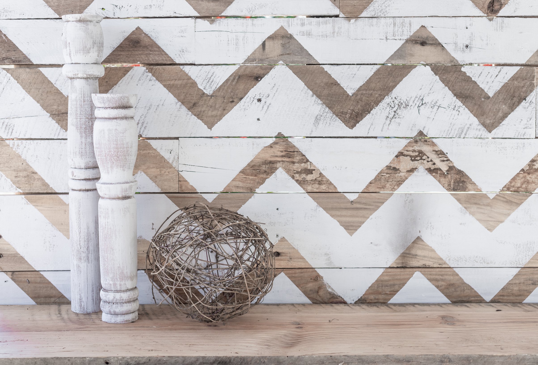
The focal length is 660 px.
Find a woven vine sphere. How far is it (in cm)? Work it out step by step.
Pixel: (211, 263)
Edge pixels: (148, 249), (274, 276)
Size in pixels = √((274 − 148)² + (276 − 249)²) = 129 px
True size ≈ 16.9 cm
Distance = focal length × true size ÷ size in pixels = 660 × 16.9 ÷ 129 = 86.5 cm
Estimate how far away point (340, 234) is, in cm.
98.4
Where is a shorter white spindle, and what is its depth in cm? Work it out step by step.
Pixel: (117, 205)
Edge pixels: (112, 94), (119, 321)
Size in pixels = √((119 − 112)² + (321 − 94)²) = 227 px
True size ≈ 30.2 cm
Distance = focal length × true size ÷ size in pixels = 660 × 30.2 ÷ 227 = 87.8 cm
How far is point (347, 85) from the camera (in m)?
0.969
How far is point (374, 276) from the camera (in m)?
0.991
